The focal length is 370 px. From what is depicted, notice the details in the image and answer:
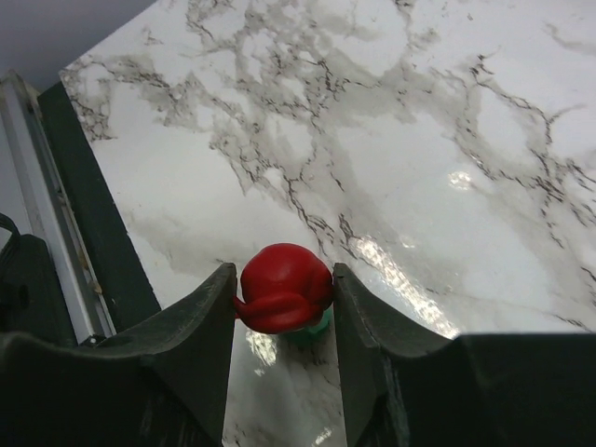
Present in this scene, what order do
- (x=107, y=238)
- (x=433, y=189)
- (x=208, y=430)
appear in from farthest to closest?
(x=107, y=238), (x=433, y=189), (x=208, y=430)

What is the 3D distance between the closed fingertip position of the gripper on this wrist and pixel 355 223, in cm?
4.9

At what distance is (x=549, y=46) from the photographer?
19.1 centimetres

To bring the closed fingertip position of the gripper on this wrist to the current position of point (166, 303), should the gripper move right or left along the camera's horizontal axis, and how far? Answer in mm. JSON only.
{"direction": "left", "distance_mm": 65}

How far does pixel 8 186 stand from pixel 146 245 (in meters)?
0.15

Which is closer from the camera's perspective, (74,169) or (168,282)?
(168,282)

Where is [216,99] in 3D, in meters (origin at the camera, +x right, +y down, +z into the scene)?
(-0.056, -0.084, 0.243)

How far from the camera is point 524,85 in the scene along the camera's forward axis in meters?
0.18

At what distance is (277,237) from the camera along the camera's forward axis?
0.619 ft

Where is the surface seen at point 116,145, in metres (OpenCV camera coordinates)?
(-0.128, -0.055, 0.252)

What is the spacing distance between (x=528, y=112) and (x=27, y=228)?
312mm

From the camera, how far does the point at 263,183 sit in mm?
205

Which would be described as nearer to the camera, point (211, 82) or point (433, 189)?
point (433, 189)

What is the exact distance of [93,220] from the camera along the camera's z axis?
25.2 cm

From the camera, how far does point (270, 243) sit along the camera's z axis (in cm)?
18.8

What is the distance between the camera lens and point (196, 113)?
0.796 ft

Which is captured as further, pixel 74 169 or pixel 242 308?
pixel 74 169

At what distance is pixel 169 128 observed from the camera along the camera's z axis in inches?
9.61

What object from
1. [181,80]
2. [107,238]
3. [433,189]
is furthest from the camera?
[181,80]

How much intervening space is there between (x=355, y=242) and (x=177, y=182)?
11.7 cm

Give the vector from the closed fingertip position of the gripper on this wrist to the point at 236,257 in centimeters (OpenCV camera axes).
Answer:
(-2.8, -0.3, 4.2)

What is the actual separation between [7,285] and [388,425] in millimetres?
244

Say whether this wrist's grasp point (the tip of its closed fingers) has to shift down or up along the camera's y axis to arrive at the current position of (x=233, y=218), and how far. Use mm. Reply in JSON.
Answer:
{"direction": "up", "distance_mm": 24}

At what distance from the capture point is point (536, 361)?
1.26 inches

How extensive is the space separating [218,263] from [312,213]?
5.6cm

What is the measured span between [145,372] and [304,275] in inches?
2.98

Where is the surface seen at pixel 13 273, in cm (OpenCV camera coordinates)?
(-17.5, 2.9, 22.0)
